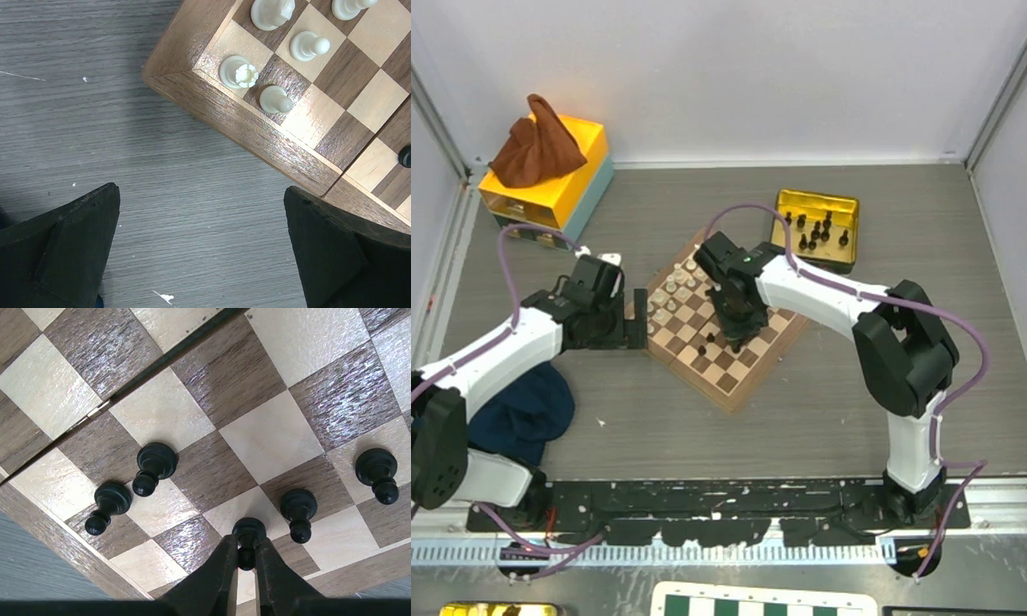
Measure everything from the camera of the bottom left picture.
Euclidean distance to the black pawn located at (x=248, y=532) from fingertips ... 0.6cm.
